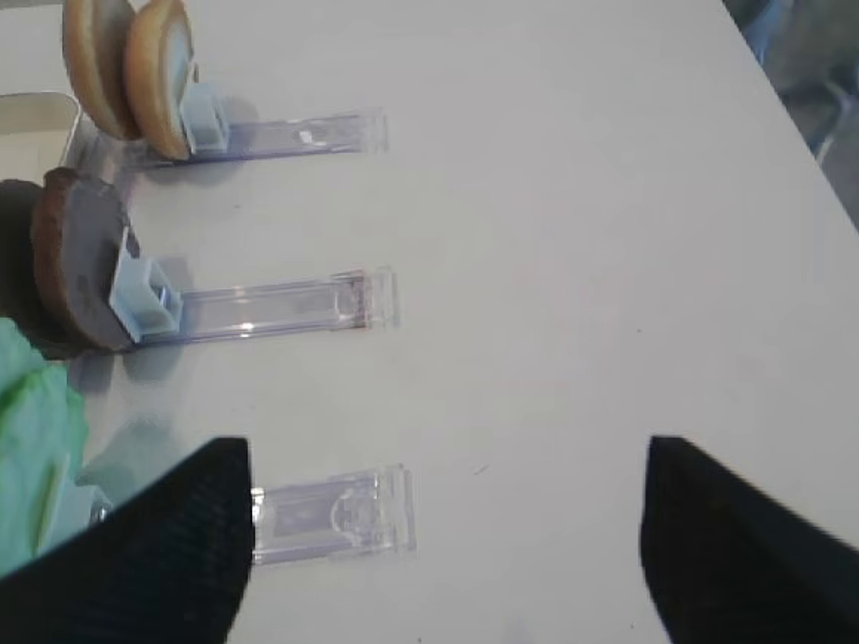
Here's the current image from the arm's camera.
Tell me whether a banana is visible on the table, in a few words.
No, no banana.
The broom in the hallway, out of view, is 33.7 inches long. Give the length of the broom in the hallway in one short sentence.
The broom in the hallway is 33.7 inches long.
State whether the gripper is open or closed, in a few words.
It is open.
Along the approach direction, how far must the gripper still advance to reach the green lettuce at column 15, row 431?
About 112 mm along the axis.
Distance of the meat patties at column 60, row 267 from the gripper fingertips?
Something like 241 mm.
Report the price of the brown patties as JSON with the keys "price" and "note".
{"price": null, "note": "The price can't be told from the photo."}
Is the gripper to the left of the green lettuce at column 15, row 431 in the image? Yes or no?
No.
